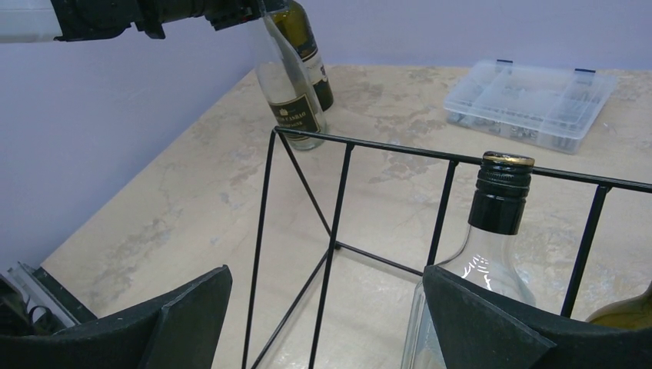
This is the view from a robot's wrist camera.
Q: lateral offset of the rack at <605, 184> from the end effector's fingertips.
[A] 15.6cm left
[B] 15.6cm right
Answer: [B]
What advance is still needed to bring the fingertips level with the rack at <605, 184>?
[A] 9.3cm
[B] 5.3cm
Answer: [B]
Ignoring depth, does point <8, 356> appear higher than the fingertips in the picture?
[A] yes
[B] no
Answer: [B]
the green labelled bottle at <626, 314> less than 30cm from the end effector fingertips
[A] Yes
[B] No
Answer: [A]
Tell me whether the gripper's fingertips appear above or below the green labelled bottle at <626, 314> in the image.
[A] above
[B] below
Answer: [A]
